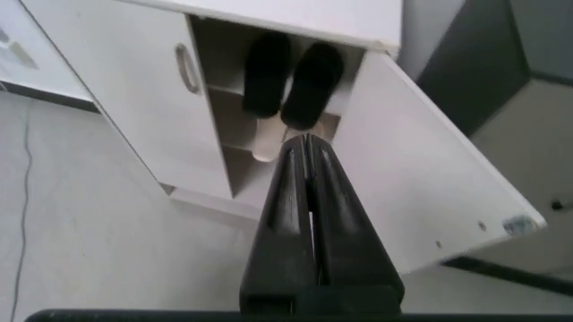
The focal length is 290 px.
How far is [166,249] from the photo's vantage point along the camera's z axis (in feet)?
3.681

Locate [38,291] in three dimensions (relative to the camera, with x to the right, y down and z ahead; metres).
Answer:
(-0.880, 0.473, 1.046)

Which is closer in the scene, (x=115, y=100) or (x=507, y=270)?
(x=115, y=100)

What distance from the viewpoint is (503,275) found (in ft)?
3.650

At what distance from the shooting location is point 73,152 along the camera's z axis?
127.4cm

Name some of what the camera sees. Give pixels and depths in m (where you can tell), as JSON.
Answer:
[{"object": "black slippers", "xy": [312, 85], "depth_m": 0.663}, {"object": "door", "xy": [421, 188]}]

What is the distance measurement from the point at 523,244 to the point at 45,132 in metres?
1.859

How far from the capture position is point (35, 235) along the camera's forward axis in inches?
44.29

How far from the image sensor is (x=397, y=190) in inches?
18.63

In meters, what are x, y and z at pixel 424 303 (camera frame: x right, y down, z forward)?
(0.507, 0.527, 1.064)

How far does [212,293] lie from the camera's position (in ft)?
3.498

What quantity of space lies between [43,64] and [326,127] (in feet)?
3.756

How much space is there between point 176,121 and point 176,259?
0.657 metres

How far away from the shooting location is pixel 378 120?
0.474 meters

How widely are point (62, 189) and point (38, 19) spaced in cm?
95.1

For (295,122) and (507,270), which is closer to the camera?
(295,122)

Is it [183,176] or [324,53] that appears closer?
[324,53]

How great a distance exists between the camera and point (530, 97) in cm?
41.8
